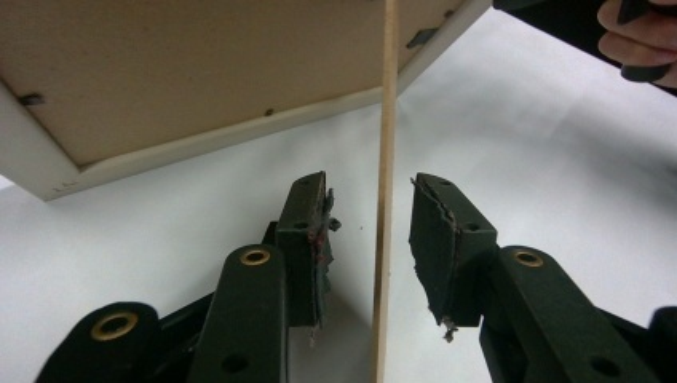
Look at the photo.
**Question:** What's the depth of the spot at (195,227) in this frame? No need to be exact.
**Answer:** 19 centimeters

**Question:** Camera distance of the spot at (379,122)? No need to be exact.
**Answer:** 27 centimeters

**Question:** Measure the spot at (243,160) to the spot at (299,243), straight line. No need to be exact.
**Answer:** 16 centimeters

**Question:** In this photo, does the spot at (417,128) lie less than 10 centimeters from the point the shot was taken from?
**Answer:** No

